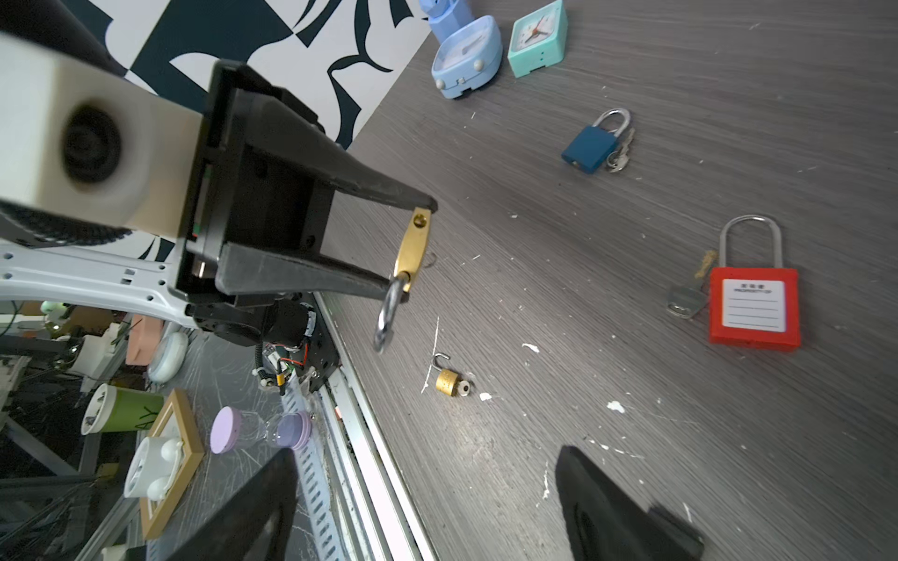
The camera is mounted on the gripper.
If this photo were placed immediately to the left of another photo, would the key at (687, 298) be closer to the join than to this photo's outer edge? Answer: Yes
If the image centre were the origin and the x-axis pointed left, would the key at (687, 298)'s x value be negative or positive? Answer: Negative
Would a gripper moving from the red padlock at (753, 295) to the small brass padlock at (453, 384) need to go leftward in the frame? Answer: Yes
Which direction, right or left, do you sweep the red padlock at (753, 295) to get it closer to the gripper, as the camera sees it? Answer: Left
